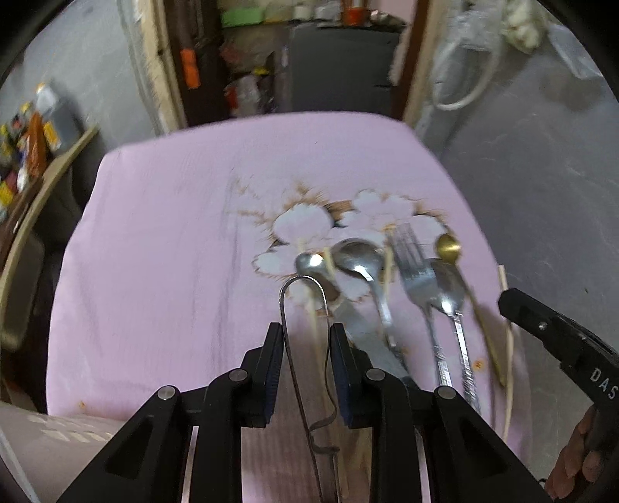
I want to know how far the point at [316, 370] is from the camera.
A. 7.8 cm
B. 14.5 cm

B.

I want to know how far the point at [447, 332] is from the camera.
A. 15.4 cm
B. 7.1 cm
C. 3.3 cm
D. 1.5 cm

A.

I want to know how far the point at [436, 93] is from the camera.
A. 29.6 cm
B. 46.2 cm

B.

